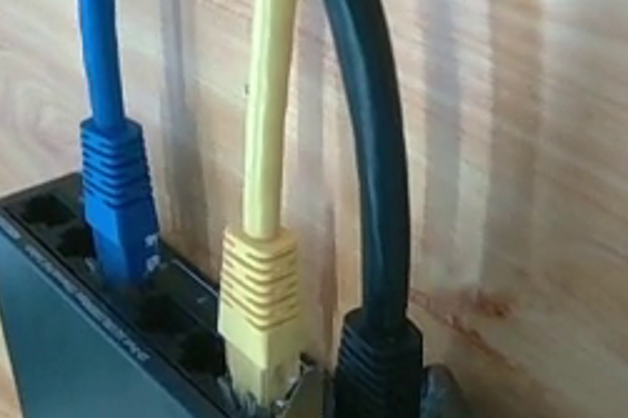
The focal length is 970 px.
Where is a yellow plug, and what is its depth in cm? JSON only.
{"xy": [261, 306], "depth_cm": 15.8}
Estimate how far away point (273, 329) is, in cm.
16.0
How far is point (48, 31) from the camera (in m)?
0.211
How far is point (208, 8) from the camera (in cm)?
16.2
